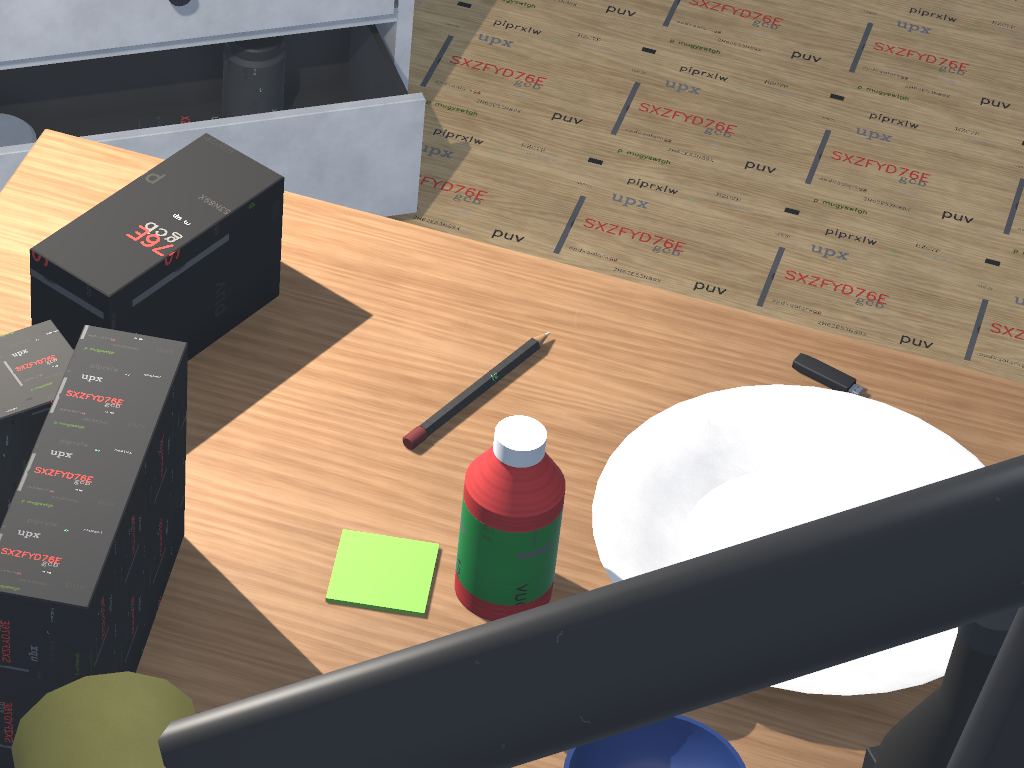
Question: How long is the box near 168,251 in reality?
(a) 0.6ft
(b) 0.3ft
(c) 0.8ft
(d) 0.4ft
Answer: a

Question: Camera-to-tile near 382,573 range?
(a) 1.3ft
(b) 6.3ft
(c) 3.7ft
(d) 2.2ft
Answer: b

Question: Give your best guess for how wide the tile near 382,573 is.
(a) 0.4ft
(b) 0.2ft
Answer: b

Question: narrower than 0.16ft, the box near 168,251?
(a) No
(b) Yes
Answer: a

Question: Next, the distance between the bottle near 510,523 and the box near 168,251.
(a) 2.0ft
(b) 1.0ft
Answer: b

